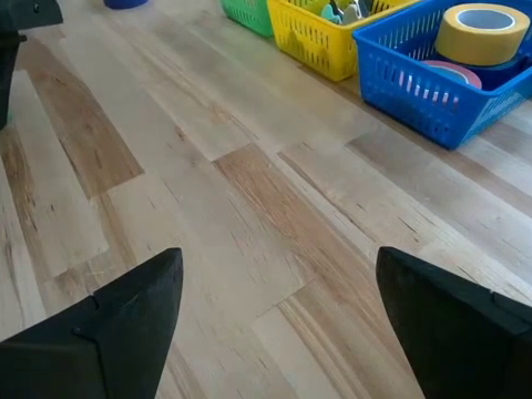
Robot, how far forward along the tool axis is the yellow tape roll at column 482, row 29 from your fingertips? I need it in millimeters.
200
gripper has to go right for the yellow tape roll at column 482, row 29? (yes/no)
Yes.
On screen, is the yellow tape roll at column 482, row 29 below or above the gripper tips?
Above.
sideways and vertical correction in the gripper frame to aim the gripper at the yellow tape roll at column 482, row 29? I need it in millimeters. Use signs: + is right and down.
(163, -82)
